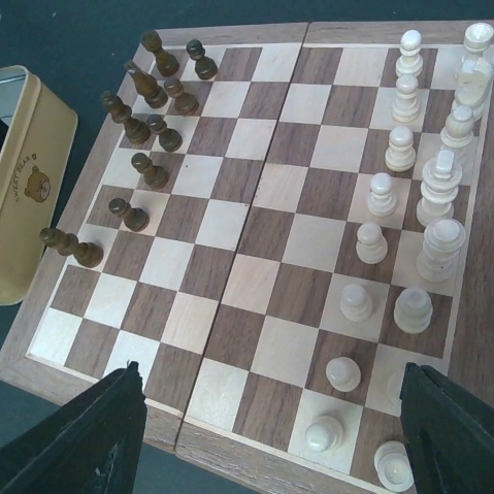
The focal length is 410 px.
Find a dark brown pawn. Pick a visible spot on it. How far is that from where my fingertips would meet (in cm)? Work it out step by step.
Where the fingertips would meet: at (272, 389), depth ≈ 9.6 cm
Dark brown pawn: at (87, 253), depth ≈ 25.6 cm
Forward = object depth − fingertip depth = 25.6 − 9.6 = 16.0 cm
Right of the fingertips ≈ -11.3 cm
Down from the fingertips ≈ -3.0 cm
Distance = √(forward² + right² + down²) = √(16.0² + (-11.3)² + (-3.0)²) = 19.8 cm
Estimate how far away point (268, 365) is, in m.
0.208
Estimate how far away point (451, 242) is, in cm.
15.9
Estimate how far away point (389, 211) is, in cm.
21.5
